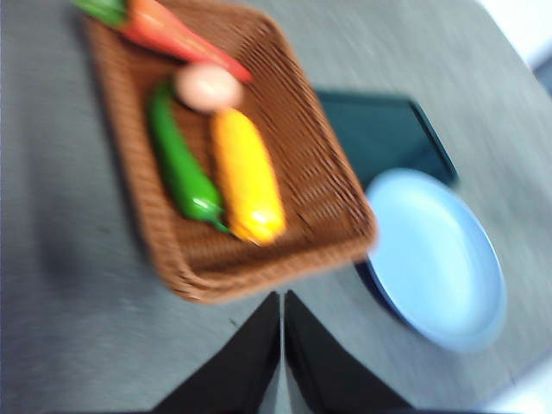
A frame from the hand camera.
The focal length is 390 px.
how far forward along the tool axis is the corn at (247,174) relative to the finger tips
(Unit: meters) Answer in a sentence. The approach-axis offset between the TCP and the corn at (247,174) is 0.202 m.
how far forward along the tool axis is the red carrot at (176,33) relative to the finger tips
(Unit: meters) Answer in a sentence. The approach-axis offset between the TCP and the red carrot at (176,33) is 0.278 m.
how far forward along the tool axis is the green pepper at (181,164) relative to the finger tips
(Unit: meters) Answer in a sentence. The approach-axis offset between the TCP and the green pepper at (181,164) is 0.198 m.
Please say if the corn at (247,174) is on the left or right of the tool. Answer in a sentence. Measured against the claw, the corn at (247,174) lies left.
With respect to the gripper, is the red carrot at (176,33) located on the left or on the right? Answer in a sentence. From the hand's current position, the red carrot at (176,33) is to the left.
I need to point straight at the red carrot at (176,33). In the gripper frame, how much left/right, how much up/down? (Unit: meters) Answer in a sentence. Aligning the claw with the red carrot at (176,33) in the end effector's frame takes 0.095 m left and 0.094 m up.
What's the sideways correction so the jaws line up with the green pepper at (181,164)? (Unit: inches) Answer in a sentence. For the fingers to line up with the green pepper at (181,164), the hand should shift 3.2 in left.
